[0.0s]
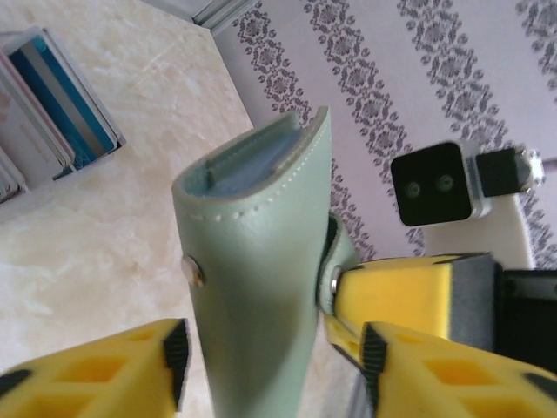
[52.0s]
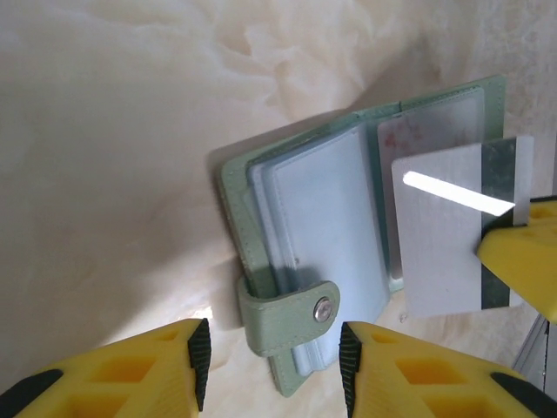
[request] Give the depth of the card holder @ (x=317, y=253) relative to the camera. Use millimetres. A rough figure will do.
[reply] 136
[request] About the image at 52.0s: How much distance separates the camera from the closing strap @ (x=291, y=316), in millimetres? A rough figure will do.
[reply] 121
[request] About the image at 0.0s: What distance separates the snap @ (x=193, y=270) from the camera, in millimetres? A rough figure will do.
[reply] 81
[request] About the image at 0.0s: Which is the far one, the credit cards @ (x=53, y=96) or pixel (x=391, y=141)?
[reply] pixel (x=391, y=141)
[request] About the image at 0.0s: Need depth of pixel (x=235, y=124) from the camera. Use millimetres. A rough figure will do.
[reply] 597
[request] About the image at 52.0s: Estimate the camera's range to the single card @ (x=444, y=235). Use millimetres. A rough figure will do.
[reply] 153
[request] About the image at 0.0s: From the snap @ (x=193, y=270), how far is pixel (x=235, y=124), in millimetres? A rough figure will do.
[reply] 544
